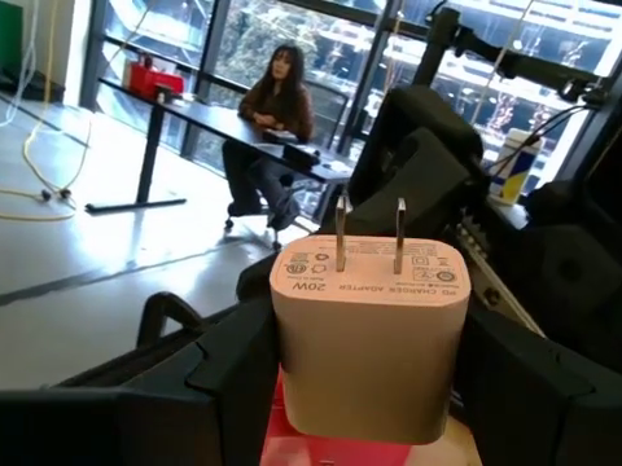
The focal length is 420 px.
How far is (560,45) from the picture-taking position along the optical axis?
2.669m

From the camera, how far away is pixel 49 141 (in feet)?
11.042

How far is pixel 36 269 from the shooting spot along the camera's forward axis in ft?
6.203

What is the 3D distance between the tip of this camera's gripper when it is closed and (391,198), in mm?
40

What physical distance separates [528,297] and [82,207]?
2822mm

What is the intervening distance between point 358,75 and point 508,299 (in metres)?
3.414

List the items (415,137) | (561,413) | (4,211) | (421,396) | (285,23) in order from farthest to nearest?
(285,23)
(4,211)
(415,137)
(421,396)
(561,413)

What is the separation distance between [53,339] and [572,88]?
1.793 meters

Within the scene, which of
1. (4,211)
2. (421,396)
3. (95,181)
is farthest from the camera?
(95,181)

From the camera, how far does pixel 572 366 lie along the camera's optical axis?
0.066 metres

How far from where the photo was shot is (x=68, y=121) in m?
3.941

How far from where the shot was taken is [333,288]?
8.5 cm

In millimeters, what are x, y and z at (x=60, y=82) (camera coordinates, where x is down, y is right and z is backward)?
(-1479, -2455, -4160)

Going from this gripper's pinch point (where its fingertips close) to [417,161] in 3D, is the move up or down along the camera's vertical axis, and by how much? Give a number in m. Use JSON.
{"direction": "up", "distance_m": 0.043}

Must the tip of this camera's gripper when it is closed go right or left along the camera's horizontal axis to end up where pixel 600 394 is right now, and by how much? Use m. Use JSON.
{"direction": "right", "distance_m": 0.028}

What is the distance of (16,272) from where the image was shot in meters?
1.828

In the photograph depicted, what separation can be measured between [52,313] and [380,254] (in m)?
1.902

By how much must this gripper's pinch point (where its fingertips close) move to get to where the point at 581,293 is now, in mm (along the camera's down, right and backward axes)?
(-2, 67, -12)

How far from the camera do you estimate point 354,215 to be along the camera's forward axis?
0.125 meters

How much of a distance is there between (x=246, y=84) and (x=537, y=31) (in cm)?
228.1

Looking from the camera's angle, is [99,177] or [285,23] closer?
[99,177]

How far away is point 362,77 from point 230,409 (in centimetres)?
346.2

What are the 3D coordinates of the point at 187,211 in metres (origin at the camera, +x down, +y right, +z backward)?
(-0.151, -0.874, -3.000)

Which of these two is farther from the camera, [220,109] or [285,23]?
[285,23]

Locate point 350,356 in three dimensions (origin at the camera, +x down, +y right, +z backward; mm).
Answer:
(26, 8, -88)

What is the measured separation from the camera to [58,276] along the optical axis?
1.890 metres
